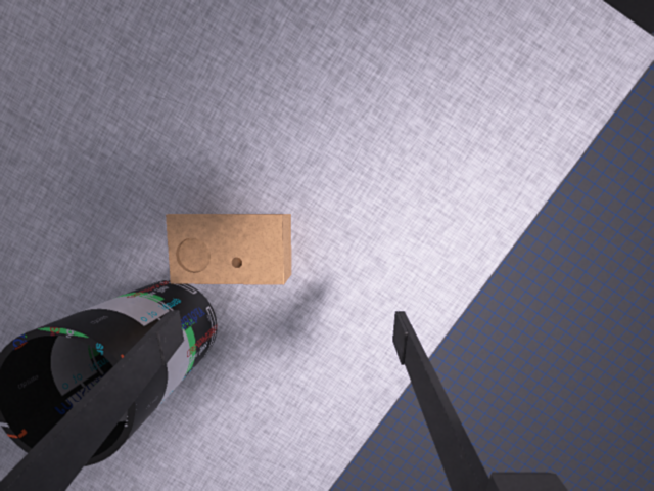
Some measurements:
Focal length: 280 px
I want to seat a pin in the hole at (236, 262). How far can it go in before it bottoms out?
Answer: 0.013 m.
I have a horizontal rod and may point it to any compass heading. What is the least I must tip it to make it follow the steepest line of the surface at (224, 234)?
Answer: 0°.
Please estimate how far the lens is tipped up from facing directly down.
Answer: 7°.
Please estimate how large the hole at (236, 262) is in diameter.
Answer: 0.008 m.
